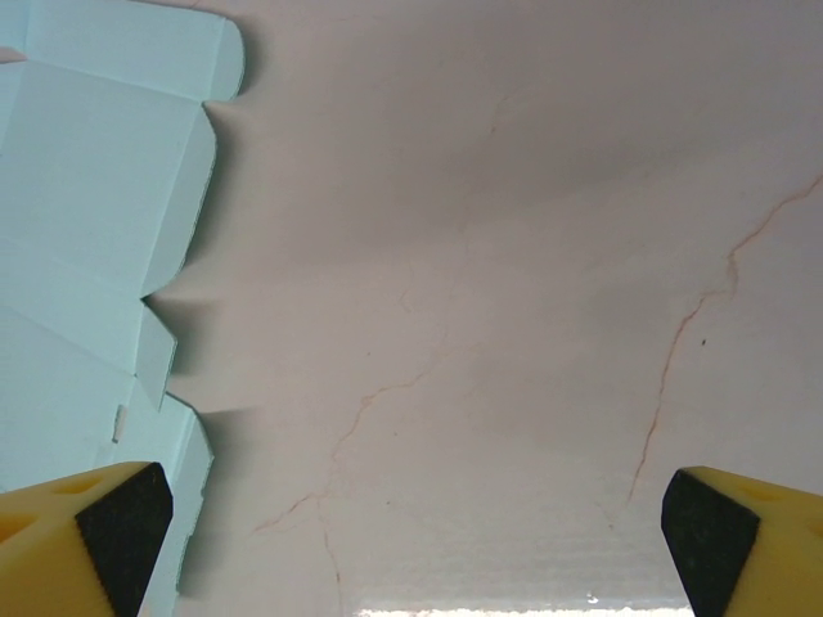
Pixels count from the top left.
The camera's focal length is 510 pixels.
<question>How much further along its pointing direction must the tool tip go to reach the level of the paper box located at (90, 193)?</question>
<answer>Something like 20.0cm.</answer>
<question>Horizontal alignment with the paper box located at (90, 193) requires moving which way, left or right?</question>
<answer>Should be left.</answer>
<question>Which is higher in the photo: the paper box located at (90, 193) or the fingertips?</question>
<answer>In the photo, the paper box located at (90, 193) appears higher than the fingertips.</answer>
